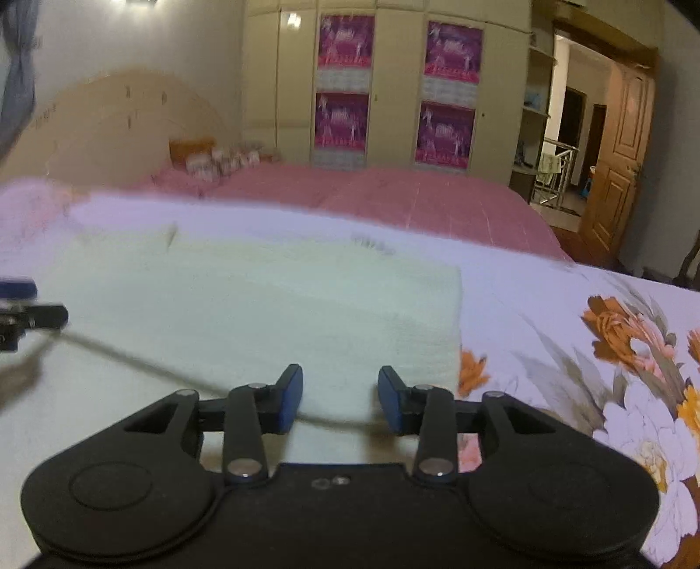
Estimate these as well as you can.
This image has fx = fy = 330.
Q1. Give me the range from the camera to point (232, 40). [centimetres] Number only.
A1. 171

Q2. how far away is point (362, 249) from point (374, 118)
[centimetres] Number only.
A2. 218

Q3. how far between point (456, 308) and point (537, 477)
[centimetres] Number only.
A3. 19

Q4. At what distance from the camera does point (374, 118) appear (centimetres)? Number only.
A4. 207

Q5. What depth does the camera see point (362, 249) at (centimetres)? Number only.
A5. 30

